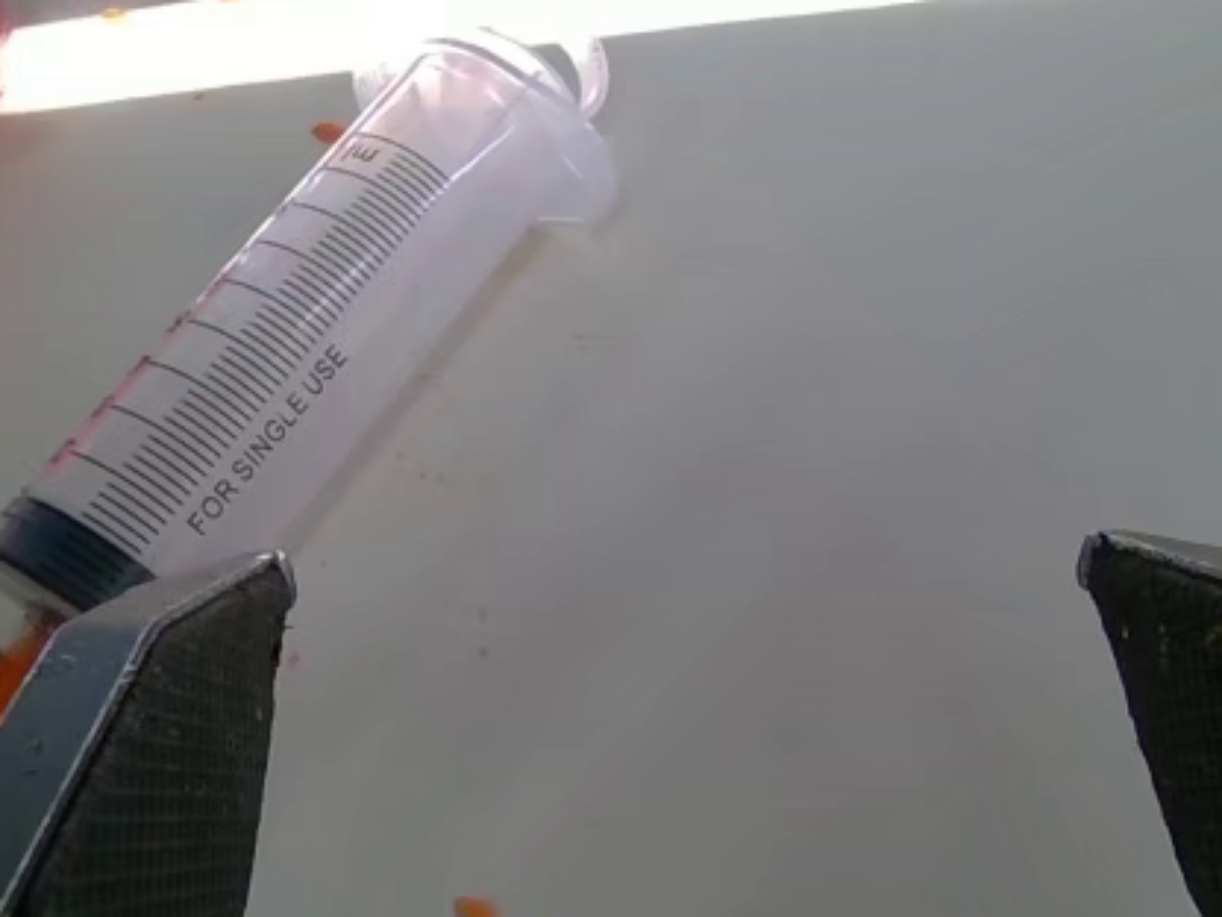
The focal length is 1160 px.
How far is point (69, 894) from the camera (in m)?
0.061
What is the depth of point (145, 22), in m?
0.305
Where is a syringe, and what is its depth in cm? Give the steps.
Location: (227, 427)
Edge pixels: (165, 339), (322, 490)
Span in pixels = √((322 - 165)² + (490 - 339)²) = 218 px
True span ≈ 3.6 cm
Distance = focal length × true span / span in pixels = 1160 × 3.6 / 218 = 19.2 cm
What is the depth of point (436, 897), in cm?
15.6
